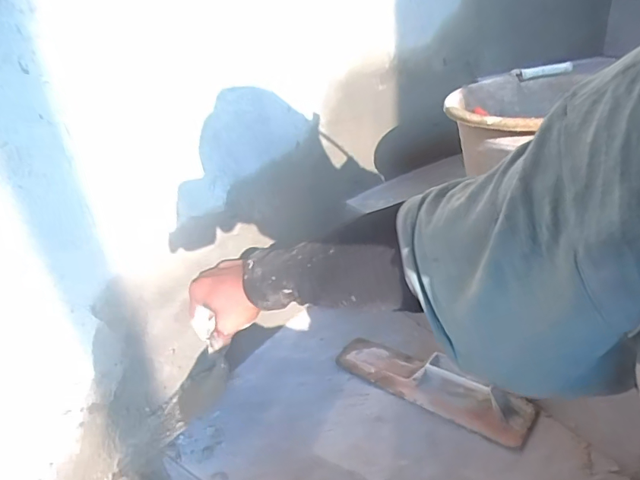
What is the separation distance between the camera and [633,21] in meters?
1.351

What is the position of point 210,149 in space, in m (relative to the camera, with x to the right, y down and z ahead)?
(-0.138, -0.114, 0.605)

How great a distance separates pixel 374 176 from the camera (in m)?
0.903

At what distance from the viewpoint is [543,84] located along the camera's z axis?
74.2 cm

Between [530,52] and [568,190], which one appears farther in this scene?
[530,52]

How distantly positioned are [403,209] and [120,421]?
0.416m

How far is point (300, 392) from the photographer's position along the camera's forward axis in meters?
0.664

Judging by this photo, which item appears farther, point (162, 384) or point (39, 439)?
point (162, 384)

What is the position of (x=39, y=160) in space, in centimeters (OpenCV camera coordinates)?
(-25.0, -7.1, 43.6)

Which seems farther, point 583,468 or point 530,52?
point 530,52

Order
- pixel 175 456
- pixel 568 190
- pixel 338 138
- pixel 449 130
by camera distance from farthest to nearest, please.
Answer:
pixel 449 130 > pixel 338 138 > pixel 175 456 > pixel 568 190

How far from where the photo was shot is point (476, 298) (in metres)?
0.320

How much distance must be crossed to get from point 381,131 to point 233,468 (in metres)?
0.620

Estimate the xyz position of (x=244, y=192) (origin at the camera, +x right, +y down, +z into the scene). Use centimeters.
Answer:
(-10.8, -6.7, 68.4)

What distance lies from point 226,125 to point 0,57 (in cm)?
25.4

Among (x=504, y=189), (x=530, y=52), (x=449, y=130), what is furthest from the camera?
(x=530, y=52)

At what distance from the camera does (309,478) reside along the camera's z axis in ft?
1.793

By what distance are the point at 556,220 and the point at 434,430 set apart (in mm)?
419

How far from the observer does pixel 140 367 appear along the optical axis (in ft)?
1.885

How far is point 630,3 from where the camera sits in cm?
131.9

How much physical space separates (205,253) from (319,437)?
283mm

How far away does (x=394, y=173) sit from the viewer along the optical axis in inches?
36.80

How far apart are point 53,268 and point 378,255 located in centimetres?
31.1
